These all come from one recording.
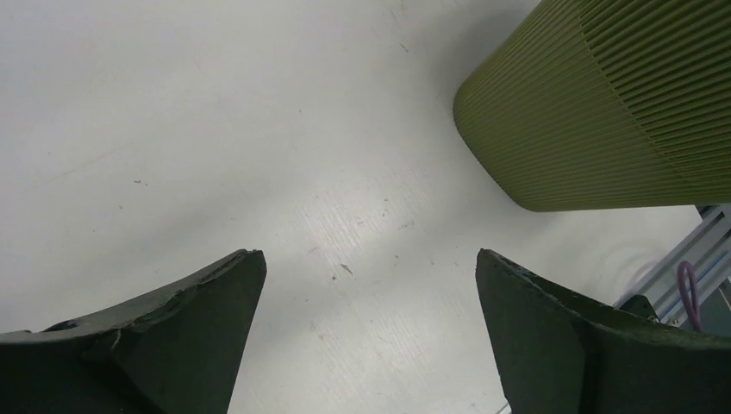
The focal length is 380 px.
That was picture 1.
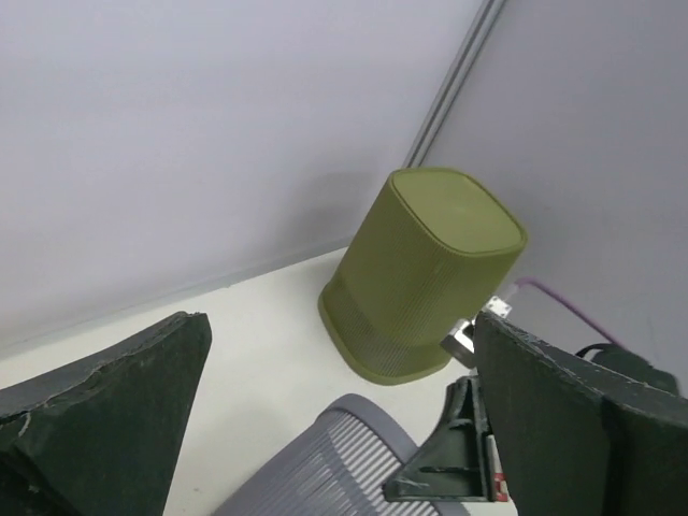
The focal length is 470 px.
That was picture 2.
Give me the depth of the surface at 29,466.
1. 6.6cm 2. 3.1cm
1.
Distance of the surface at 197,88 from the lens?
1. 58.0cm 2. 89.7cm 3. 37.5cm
1.
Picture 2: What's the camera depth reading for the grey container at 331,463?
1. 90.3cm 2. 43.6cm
2.
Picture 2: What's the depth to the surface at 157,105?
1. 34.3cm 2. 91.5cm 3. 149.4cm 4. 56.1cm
4.
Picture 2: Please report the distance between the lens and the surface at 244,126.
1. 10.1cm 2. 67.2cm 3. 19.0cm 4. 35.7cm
2.
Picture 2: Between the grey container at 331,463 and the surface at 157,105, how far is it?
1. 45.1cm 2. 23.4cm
1.
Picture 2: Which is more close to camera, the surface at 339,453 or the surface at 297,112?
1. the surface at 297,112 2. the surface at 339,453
2.
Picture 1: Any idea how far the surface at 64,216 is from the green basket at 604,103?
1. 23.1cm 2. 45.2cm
2.
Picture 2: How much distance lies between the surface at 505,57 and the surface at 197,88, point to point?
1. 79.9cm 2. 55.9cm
2.
